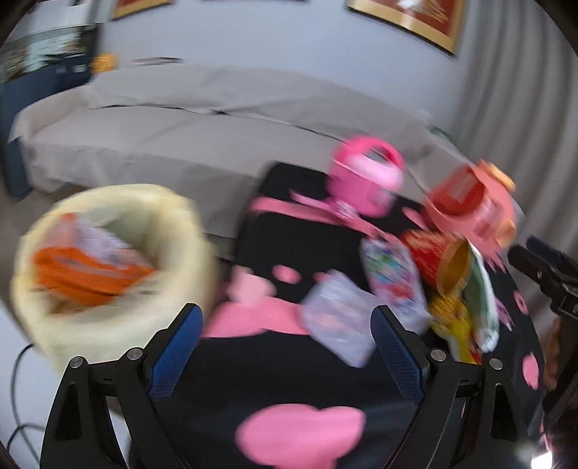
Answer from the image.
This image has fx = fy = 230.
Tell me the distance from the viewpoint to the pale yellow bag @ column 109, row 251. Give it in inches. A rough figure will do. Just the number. 9
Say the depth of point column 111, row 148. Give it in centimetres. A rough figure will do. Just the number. 59
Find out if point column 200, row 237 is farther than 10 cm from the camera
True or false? true
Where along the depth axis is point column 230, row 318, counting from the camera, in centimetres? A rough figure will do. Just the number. 18
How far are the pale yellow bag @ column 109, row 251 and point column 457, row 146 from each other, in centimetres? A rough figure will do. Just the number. 148
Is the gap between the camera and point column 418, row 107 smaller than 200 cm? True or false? true
